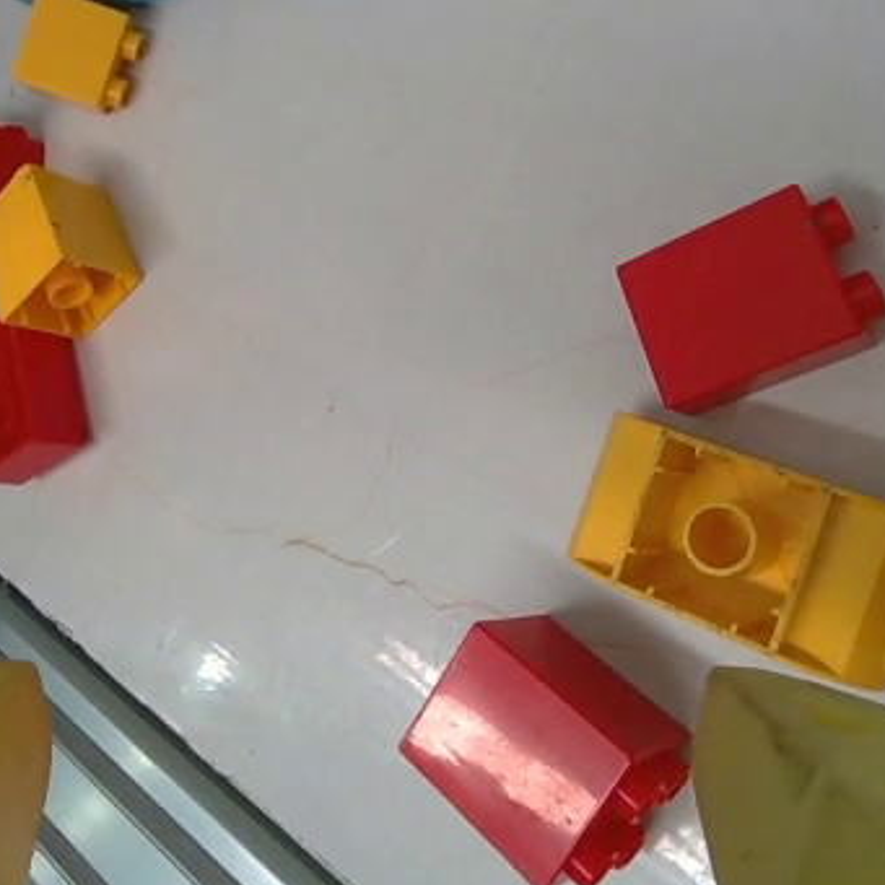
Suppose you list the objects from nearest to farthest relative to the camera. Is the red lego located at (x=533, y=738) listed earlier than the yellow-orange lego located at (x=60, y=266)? yes
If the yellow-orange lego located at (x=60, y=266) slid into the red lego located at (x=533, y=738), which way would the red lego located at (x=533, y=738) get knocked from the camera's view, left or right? right
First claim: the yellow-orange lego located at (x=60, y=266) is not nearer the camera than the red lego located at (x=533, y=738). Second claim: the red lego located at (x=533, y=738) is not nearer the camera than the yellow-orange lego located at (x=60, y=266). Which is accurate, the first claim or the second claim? the first claim
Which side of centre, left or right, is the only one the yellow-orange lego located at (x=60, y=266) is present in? left
